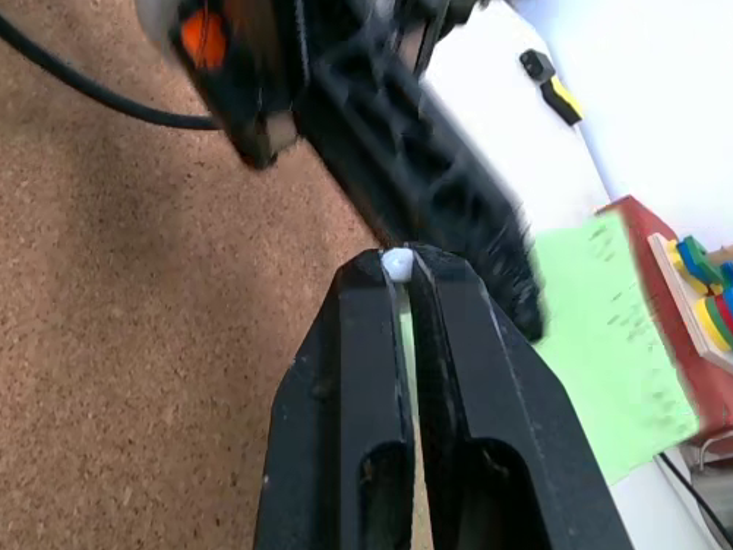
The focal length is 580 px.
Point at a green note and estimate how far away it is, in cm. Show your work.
Location: (645, 395)
Edges: (558, 231), (647, 461)
Apparent size = √((647 − 558)² + (461 − 231)²) = 247 px
Actual size ≈ 6.0 cm
Depth = focal length × actual size ÷ apparent size = 580 × 6.0 ÷ 247 = 14.1 cm
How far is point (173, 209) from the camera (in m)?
0.216
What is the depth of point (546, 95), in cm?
71.8
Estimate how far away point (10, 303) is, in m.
0.158
